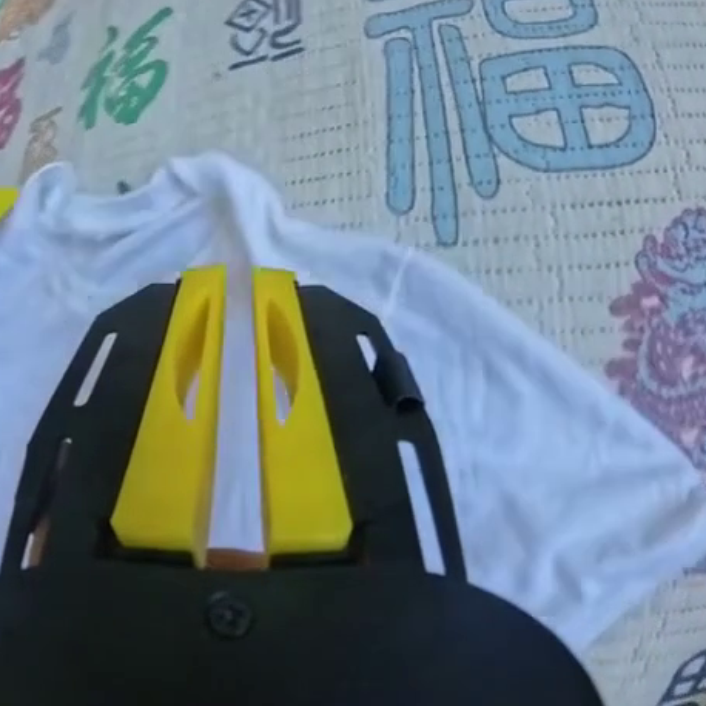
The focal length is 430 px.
### the camera and pixel (x=574, y=458) less than 8 centimetres apart?
no

### Say the depth of pixel (x=618, y=233). [centimetres] A rough figure will do. Don't use digits.
seventeen centimetres

### Can you tell if pixel (x=561, y=233) is closer to the camera than pixel (x=159, y=497)?
no

### How much further from the camera does pixel (x=319, y=245) appear to be than pixel (x=128, y=426)? [centimetres] A rough figure will do. Don't use digits.
fourteen centimetres

### How far from the camera would you say pixel (x=541, y=568) is? [centimetres] A rough figure will do. Don't use digits.
nineteen centimetres

